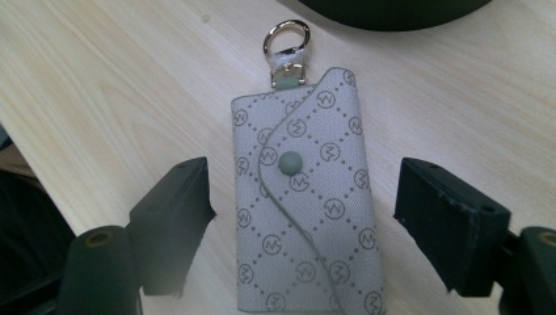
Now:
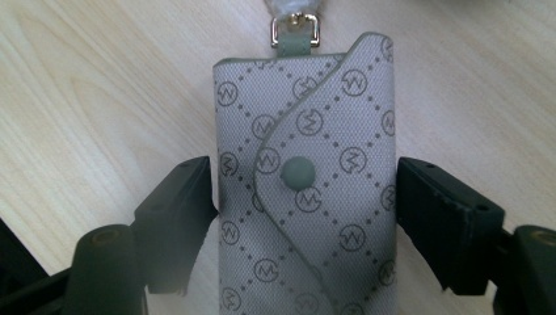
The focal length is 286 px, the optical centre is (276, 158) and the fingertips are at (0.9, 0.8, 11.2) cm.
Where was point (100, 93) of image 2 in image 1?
[152, 132]
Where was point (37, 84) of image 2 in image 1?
[109, 130]
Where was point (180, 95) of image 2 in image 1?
[208, 128]
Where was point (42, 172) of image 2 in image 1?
[106, 193]
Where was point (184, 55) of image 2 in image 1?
[211, 101]
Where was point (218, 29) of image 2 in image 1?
[235, 81]
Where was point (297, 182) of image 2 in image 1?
[290, 168]
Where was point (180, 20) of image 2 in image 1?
[209, 78]
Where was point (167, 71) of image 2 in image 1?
[199, 112]
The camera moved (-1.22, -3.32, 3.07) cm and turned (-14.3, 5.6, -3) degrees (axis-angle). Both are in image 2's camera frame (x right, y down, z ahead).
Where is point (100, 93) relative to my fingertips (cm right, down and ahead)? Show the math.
In image 1: (152, 132)
Lens distortion: small
Without the rotation = (152, 132) rotated by (14.3, -5.6, 3) degrees = (112, 45)
Disparity in y = 45 - 93 = -48 px
Pixels from centre = 45 - 158 = -113 px
Depth = (focal length × move down - pixels from centre × move ahead) / disparity = (286 × (-3.32) - (-113) × 3.07) / (-48) = (-949.52 - (-346.91)) / (-48) = -602.61 / (-48) = 12.6 cm
Right of the camera ≈ -7.9 cm
Down from the camera ≈ -2.9 cm
From the fingertips = (right, down, depth) - fingertips = (-7.9, -2.9, 12.6) - (0.9, 0.8, 11.2) = (-8.8, -3.7, 1.4) cm
Between the fingers? no
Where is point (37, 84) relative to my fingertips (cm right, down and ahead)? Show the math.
In image 1: (109, 130)
Lens distortion: small
Without the rotation = (109, 130) rotated by (14.3, -5.6, 3) degrees = (60, 39)
Disparity in y = 39 - 84 = -45 px
Pixels from centre = 39 - 158 = -119 px
Depth = (focal length × move down - pixels from centre × move ahead) / disparity = (286 × (-3.32) - (-119) × 3.07) / (-45) = (-949.52 - (-365.33)) / (-45) = -584.19 / (-45) = 13.0 cm
Right of the camera = (x - centre x) × depth / focal length = (37 - 276) × 13.0 / 286 = -10.9 cm
Down from the camera = (y - centre y) × depth / focal length = (84 - 158) × 13.0 / 286 = -3.4 cm
From the fingertips = (right, down, depth) - fingertips = (-10.9, -3.4, 13.0) - (0.9, 0.8, 11.2) = (-11.8, -4.2, 1.8) cm
Between the fingers? no
